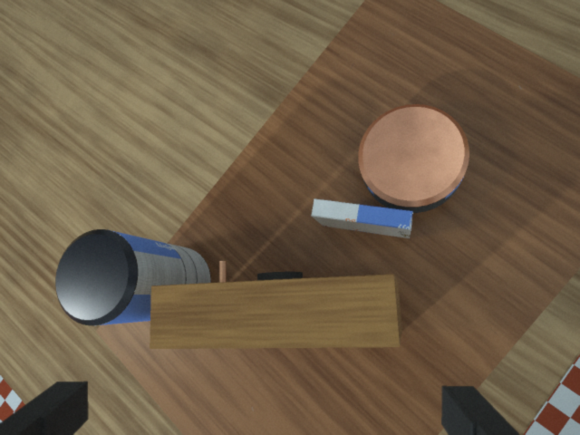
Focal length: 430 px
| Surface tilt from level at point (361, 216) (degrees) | 0° |
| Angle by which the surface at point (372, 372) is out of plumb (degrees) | 90° |
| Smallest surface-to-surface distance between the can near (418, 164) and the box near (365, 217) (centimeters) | 0.7cm |
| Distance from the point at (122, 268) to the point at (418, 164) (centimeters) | 23.0cm |
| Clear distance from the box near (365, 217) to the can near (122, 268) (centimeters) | 11.3cm |
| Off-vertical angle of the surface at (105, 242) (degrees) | 90° |
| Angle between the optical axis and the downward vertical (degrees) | 18° |
